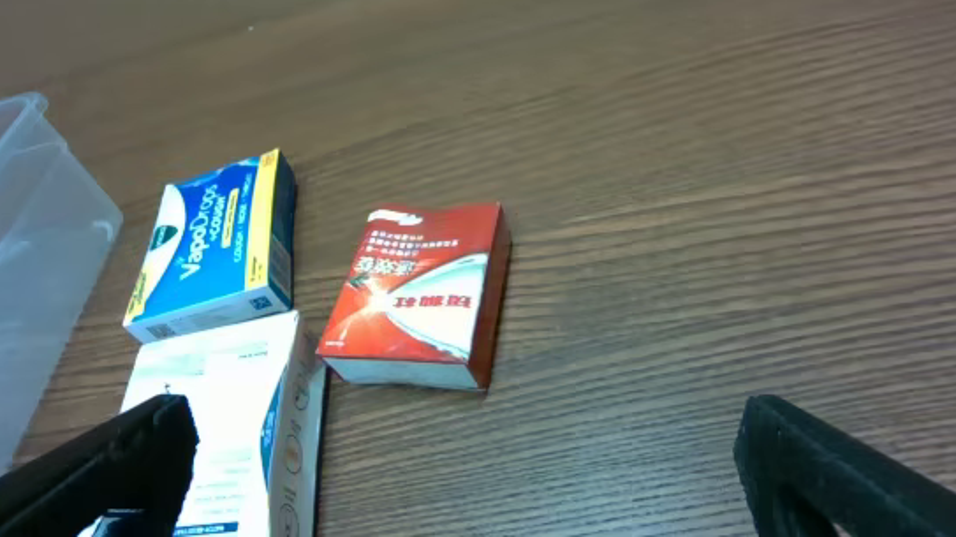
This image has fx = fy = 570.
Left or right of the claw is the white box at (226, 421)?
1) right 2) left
2) left
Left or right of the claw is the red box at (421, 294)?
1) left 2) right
1) left
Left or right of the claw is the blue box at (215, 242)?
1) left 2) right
1) left
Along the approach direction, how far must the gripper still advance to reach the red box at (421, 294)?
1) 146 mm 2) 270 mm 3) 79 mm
1) 146 mm
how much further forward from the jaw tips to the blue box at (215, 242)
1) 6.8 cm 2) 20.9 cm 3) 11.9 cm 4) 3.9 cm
2) 20.9 cm
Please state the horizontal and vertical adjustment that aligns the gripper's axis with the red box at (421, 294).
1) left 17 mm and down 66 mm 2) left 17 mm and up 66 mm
1) left 17 mm and down 66 mm
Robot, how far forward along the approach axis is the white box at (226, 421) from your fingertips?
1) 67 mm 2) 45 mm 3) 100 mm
3) 100 mm
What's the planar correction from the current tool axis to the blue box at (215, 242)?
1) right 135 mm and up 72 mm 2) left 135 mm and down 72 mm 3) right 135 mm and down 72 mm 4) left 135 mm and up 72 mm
2) left 135 mm and down 72 mm
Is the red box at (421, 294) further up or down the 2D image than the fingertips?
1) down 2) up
2) up
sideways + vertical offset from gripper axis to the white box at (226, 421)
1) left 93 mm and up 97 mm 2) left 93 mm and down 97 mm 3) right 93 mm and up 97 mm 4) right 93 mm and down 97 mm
2) left 93 mm and down 97 mm
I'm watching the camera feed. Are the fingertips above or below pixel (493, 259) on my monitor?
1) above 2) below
2) below
